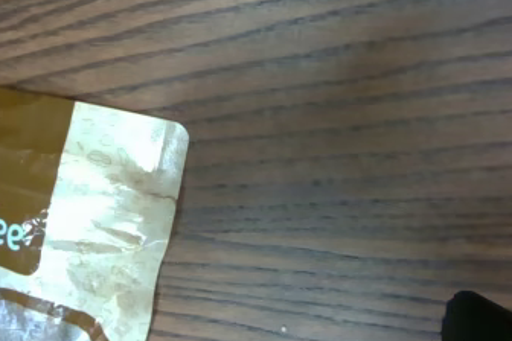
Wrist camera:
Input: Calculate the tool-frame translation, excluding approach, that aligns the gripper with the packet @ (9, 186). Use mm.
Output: 72 left; 21 down
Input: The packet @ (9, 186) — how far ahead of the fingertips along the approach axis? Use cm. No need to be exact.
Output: 8
